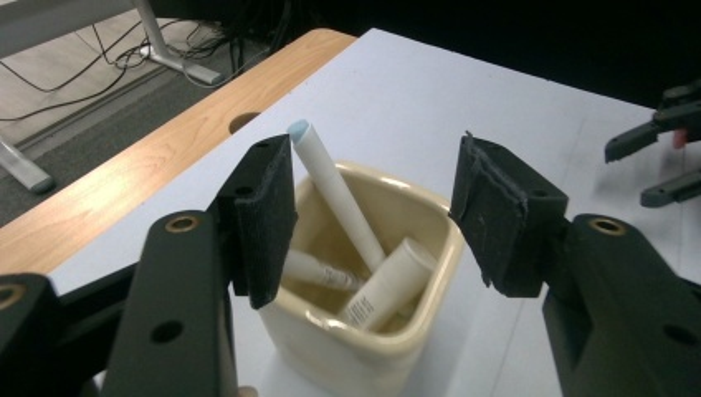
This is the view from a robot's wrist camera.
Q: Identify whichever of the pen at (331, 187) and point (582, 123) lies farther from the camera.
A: point (582, 123)
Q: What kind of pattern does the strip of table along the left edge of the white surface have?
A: It has a light brown wood-grain pattern.
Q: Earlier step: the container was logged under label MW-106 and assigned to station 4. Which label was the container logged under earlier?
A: The container was logged under label MW-106.
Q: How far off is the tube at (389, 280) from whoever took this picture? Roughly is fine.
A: 7 in
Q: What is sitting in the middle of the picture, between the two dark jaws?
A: It is a cream-coloured, glossy cup-like holder with rounded corners.
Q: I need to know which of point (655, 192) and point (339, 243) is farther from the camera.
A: point (655, 192)
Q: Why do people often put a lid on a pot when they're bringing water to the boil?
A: A lid traps heat and steam, so the water boils faster and uses less energy.
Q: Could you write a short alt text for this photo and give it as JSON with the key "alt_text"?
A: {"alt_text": "Dark gripper jaws on either side of a cream holder containing white cylindrical items, on a white-topped table."}
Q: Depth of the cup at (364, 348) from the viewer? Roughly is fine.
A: 5 in
